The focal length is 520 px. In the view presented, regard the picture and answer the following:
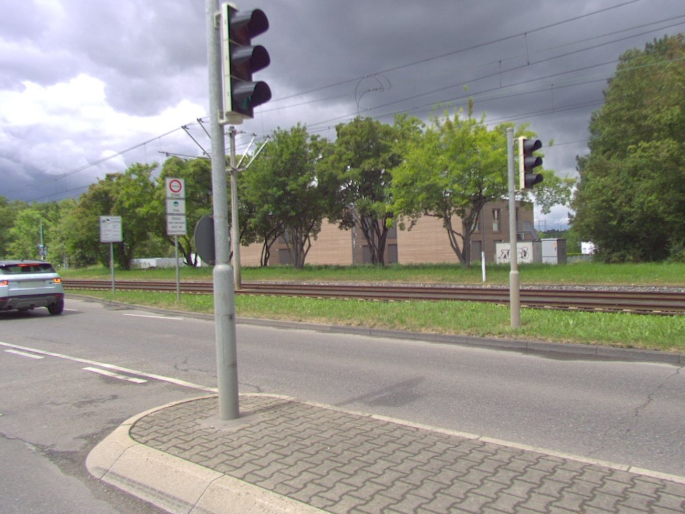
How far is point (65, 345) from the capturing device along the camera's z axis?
32.6ft

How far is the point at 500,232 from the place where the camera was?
159 feet

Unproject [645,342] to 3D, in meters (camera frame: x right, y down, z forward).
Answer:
(4.08, 1.13, 6.79)

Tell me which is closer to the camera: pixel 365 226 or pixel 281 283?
pixel 281 283

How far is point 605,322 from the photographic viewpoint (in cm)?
808

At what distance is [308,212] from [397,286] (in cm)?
1035

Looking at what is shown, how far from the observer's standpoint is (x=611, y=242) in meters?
28.3

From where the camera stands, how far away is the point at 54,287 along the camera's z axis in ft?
48.5

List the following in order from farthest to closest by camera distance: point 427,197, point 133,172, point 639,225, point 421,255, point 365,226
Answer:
point 365,226, point 421,255, point 133,172, point 639,225, point 427,197

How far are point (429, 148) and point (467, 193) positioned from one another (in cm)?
265

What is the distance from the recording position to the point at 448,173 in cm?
2274

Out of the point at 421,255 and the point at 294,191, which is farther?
the point at 421,255

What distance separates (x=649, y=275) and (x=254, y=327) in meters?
13.6

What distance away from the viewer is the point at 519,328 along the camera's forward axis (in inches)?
330

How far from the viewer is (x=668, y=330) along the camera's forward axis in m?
7.20

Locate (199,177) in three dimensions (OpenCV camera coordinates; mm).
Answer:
(-9246, -5082, 35022)

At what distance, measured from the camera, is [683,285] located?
1547cm

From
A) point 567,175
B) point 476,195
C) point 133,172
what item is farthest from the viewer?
point 133,172

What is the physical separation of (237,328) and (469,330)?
5178 mm

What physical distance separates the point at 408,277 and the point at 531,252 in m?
19.1

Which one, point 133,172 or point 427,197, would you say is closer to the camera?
point 427,197

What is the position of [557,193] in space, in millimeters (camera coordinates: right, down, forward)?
(9408, -2686, 22247)

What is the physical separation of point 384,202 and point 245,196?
9271 millimetres
